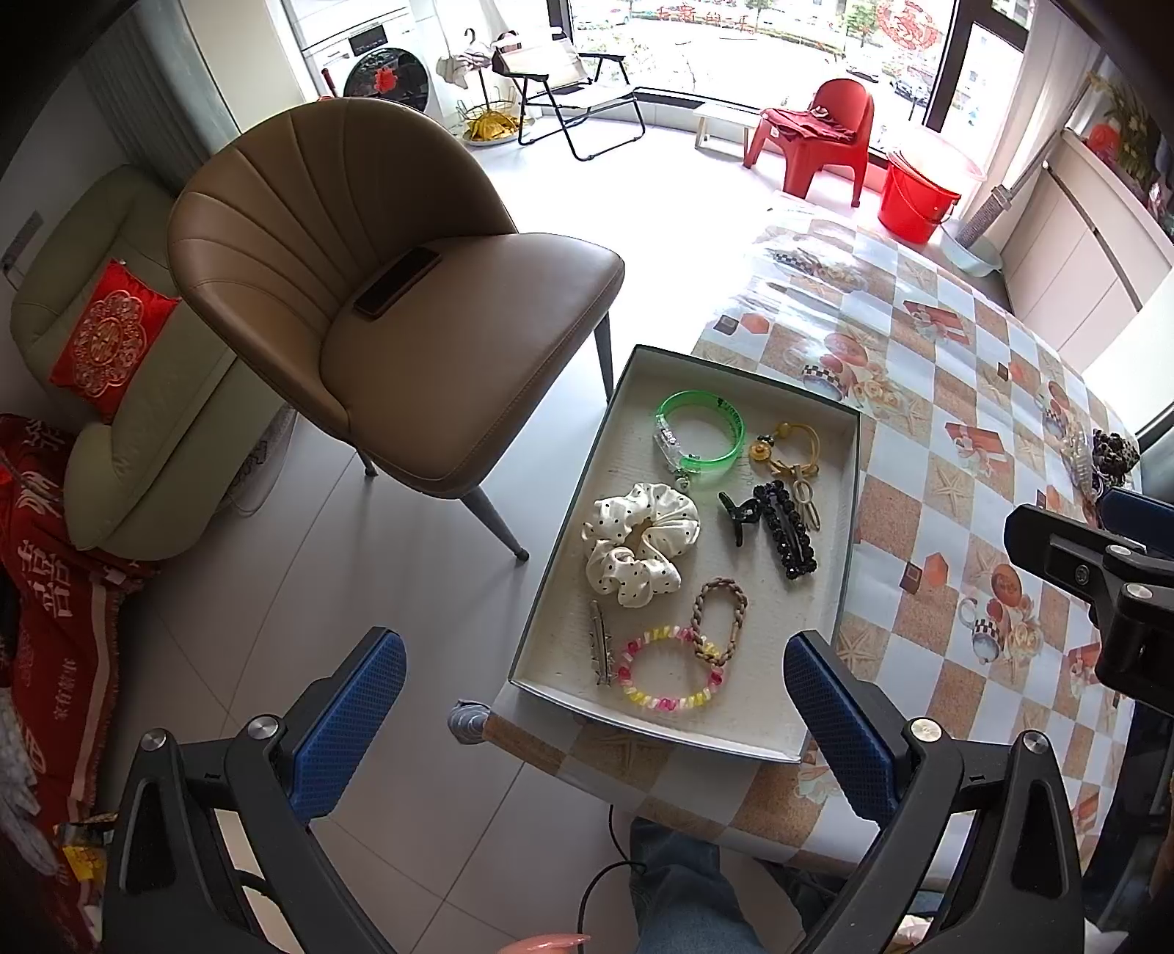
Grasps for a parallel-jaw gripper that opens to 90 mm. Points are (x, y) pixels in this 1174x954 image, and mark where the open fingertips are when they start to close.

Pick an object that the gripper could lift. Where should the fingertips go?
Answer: [[718, 517], [814, 493]]

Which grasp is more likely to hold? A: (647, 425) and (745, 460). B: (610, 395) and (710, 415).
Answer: A

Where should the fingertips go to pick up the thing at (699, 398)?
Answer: [[648, 418], [749, 451]]

